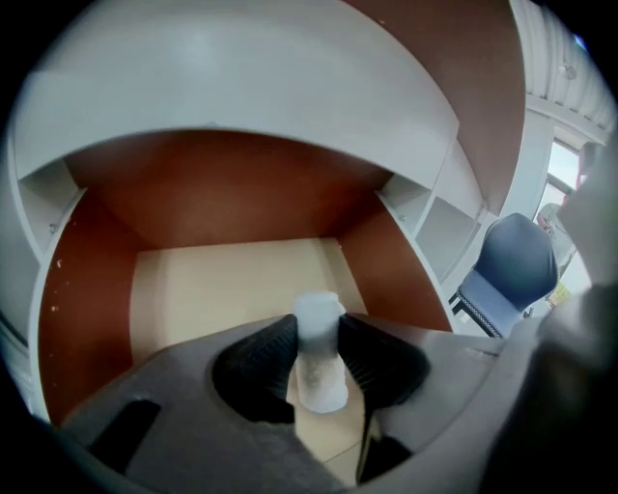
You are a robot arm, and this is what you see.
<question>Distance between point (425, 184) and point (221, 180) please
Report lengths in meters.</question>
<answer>Approximately 0.157 meters.</answer>
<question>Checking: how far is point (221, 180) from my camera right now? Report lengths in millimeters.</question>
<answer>Approximately 88 millimeters.</answer>
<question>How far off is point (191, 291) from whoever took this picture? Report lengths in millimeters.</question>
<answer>Approximately 111 millimeters.</answer>
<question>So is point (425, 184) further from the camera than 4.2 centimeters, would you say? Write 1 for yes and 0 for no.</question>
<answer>1</answer>
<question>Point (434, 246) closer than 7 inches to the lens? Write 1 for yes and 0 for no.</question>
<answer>0</answer>
